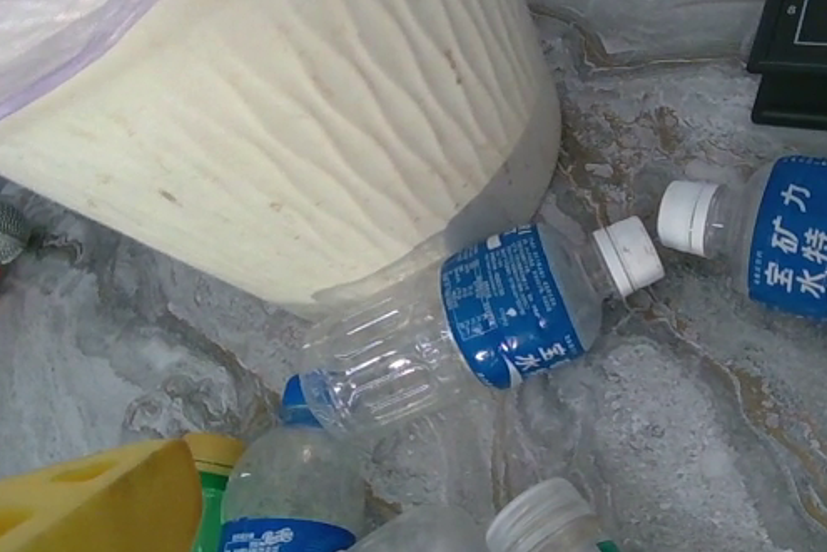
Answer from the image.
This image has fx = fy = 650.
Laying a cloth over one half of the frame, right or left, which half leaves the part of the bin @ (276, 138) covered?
left

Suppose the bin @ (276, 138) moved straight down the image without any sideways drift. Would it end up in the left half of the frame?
yes

